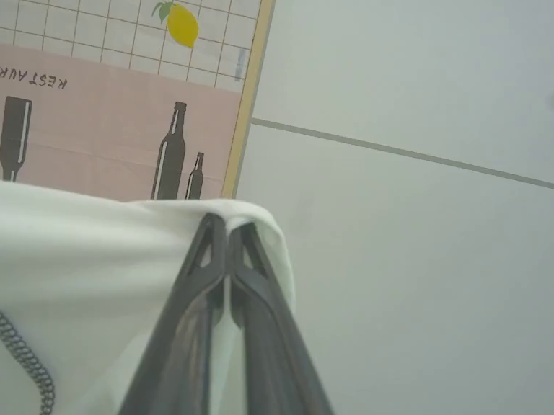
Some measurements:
Depth reading at point column 32, row 132?
(A) 53.5 cm
(B) 28.9 cm
(A)
Depth reading at point column 497, row 80?
(A) 44.7 cm
(B) 24.1 cm
(C) 82.8 cm
(D) 153.5 cm
(C)
Depth reading at point column 256, row 47?
(A) 61.0 cm
(B) 145.1 cm
(C) 94.1 cm
(A)
Depth reading at point column 479, row 192?
(A) 156.2 cm
(B) 88.1 cm
(B)
Depth reading at point column 497, row 51?
(A) 136.7 cm
(B) 229.4 cm
(C) 81.5 cm
(D) 48.5 cm
(C)
Depth reading at point column 90, row 63?
(A) 17.9 cm
(B) 54.3 cm
(C) 94.5 cm
(D) 31.2 cm
(B)
How far is point column 353, row 381 from where the picture was taken?
(A) 90.5 cm
(B) 49.2 cm
(C) 14.5 cm
(D) 26.7 cm
(A)
